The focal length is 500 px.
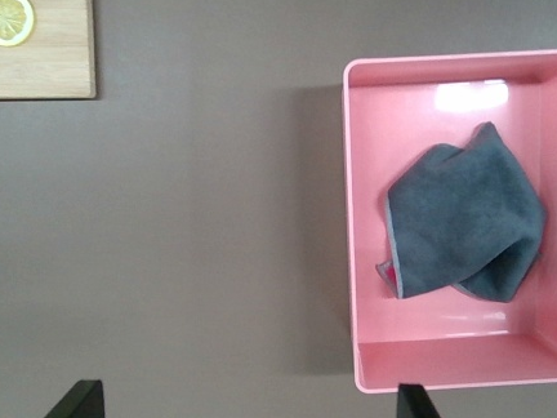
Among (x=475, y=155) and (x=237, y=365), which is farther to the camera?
(x=237, y=365)

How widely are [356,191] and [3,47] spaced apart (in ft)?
1.35

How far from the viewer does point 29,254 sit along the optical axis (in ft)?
1.89

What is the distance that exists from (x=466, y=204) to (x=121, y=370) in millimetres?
443

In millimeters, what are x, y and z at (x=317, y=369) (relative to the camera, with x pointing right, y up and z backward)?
(47, -192, -592)

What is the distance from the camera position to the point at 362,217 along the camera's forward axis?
56.9 cm

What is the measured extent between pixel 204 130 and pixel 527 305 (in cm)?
42.8

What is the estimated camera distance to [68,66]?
535 millimetres

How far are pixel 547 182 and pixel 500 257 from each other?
0.10m

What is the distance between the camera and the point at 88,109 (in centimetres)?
55.4

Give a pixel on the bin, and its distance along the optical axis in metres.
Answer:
[478,354], 0.544 metres

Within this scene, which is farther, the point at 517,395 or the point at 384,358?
the point at 517,395

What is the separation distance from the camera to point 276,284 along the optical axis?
1.900 ft

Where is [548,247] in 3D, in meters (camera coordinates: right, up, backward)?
(0.307, -0.043, -0.558)

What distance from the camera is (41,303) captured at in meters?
0.58

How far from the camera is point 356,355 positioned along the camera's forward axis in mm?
487

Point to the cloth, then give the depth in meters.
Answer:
(466, 226), 0.547 meters

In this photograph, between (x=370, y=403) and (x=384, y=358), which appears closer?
(x=384, y=358)

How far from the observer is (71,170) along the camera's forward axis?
56.3 centimetres
